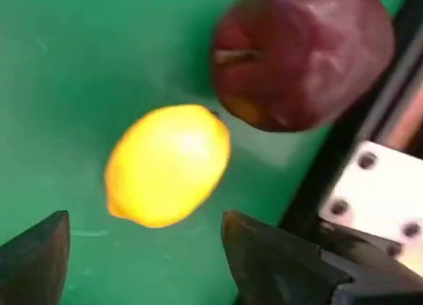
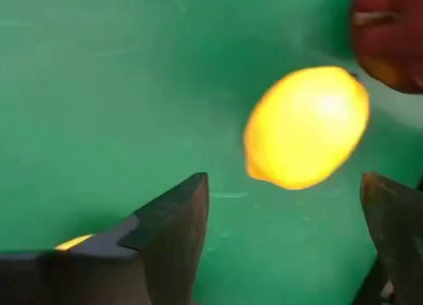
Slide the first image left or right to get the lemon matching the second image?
right
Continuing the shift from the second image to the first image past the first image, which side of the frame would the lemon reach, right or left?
left
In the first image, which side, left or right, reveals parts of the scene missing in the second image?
right
